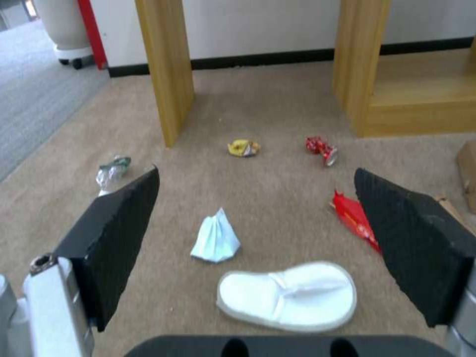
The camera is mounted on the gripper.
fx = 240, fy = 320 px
> How wide does the pale blue face mask measure (mm)? Digits only.
104
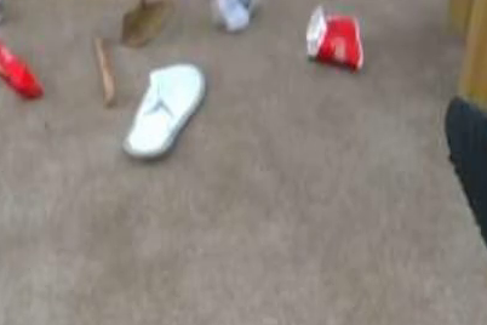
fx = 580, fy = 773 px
> How wide does the red wrapper at pixel (332, 35) measure (mm)? Digits only.
111
